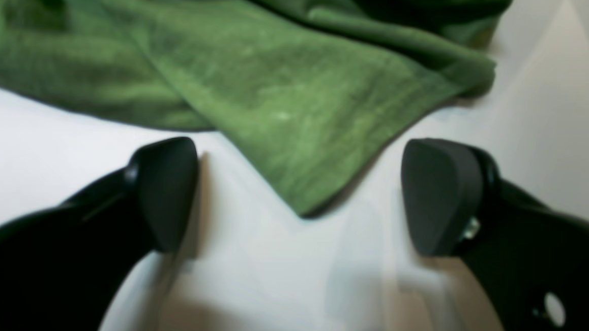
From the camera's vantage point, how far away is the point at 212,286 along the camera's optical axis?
98 millimetres

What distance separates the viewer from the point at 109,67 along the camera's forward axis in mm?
111

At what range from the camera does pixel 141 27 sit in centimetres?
11.4

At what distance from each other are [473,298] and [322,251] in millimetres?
66

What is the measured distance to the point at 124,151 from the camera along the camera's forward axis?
0.359ft

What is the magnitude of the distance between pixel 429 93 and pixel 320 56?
53 millimetres

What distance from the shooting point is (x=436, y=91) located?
0.418 feet

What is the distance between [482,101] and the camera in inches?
5.33

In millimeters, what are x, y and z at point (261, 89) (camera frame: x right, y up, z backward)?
(-14, 32, -117)

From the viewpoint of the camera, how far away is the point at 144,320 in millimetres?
93

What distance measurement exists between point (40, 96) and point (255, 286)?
11.0 centimetres

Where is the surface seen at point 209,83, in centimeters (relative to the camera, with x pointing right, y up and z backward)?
(-3.5, 3.4, -11.5)

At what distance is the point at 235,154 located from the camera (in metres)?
0.11

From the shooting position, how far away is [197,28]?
11.6 cm

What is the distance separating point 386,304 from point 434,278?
23 millimetres

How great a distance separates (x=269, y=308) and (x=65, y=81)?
116 mm

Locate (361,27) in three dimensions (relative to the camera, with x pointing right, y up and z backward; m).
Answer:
(0.030, 0.061, -0.124)
